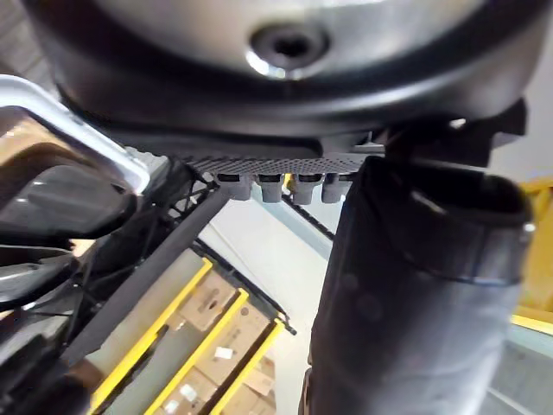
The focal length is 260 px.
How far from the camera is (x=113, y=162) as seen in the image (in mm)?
460

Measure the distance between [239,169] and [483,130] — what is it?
6.8 cm

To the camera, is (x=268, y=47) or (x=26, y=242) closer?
(x=268, y=47)

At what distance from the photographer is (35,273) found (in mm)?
426

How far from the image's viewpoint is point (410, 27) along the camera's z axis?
0.038 metres

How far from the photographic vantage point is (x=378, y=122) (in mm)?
48

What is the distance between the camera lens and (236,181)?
110mm

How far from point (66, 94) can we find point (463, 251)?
0.076m

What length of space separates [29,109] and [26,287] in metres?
0.314

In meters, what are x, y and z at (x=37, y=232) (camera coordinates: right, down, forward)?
(-0.382, 0.016, 0.387)

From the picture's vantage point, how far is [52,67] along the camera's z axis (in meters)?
0.045

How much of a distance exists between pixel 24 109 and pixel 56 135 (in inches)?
2.25

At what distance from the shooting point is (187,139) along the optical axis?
0.055 meters

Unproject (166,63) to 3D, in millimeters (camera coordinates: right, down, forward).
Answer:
(-21, -27, 43)

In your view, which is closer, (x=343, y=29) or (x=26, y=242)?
(x=343, y=29)

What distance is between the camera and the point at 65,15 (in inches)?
1.51

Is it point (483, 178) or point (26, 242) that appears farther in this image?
point (26, 242)

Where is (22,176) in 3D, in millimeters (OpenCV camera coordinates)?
(-325, -55, 307)

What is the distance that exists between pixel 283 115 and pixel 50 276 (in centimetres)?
62.1

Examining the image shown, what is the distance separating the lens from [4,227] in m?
0.328

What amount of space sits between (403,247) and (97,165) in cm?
50.7
